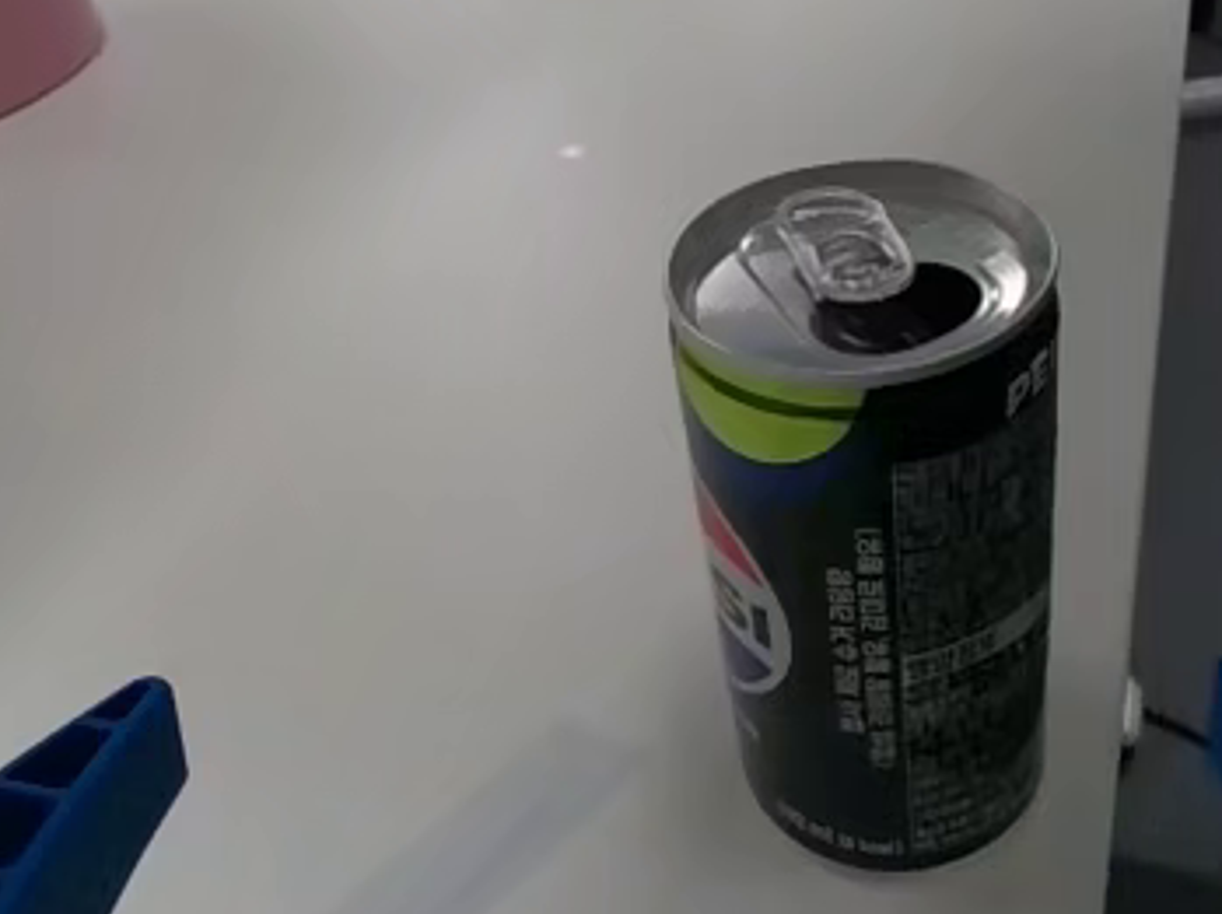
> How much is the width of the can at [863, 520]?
5.0 cm.
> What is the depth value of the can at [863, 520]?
17.9 cm.
